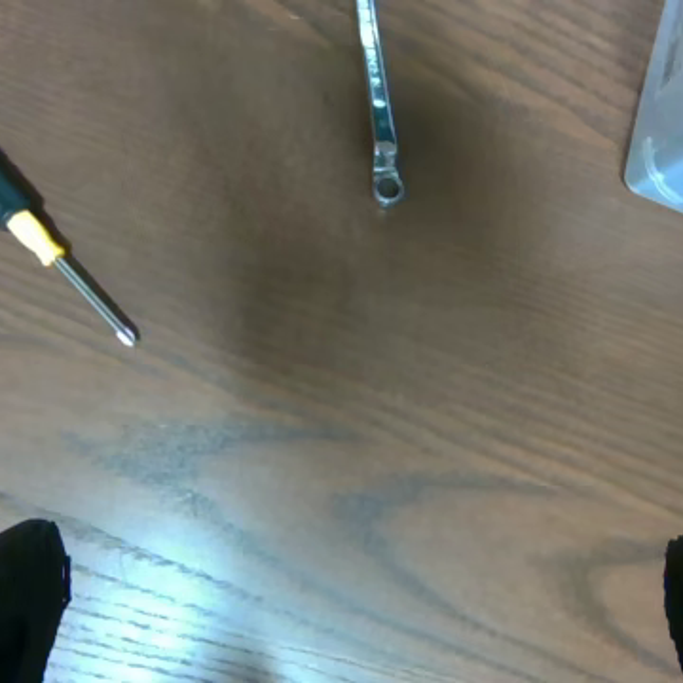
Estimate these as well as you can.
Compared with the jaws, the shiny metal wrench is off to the right.
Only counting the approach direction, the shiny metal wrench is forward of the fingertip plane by 23.4 cm.
